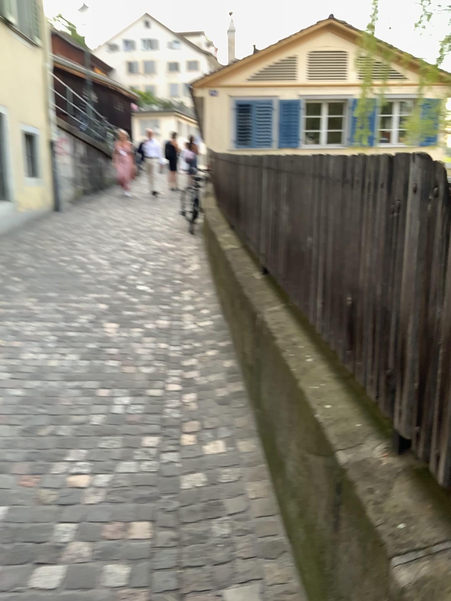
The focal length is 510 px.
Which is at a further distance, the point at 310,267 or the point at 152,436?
the point at 152,436

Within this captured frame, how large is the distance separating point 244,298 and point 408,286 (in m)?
1.85

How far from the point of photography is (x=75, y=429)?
8.32ft

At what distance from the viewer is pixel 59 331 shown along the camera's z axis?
380 cm

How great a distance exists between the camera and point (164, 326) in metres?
3.98

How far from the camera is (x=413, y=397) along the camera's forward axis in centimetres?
100

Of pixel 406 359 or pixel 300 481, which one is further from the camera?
pixel 300 481

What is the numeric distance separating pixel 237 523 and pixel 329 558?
687 millimetres

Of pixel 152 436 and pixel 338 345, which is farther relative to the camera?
pixel 152 436

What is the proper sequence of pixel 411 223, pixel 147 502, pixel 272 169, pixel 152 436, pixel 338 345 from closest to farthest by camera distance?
1. pixel 411 223
2. pixel 338 345
3. pixel 147 502
4. pixel 272 169
5. pixel 152 436

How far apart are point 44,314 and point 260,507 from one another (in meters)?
2.79

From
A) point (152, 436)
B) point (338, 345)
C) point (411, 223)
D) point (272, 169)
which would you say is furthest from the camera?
point (152, 436)

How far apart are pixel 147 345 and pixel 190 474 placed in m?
1.53

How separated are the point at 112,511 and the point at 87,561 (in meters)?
0.25

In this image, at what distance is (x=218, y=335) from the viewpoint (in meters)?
3.74

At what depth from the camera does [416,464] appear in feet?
3.66

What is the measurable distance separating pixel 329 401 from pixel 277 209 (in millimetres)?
1110

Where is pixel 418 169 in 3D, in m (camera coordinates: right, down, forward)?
(0.35, -0.24, 0.92)

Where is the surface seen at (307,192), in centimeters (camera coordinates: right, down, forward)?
(28, -37, 175)

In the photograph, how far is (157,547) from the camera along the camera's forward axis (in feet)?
5.99

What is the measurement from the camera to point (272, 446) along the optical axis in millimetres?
1998

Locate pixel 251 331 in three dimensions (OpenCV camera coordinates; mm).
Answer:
(122, 159, 2484)

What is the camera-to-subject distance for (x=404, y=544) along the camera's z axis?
3.08ft
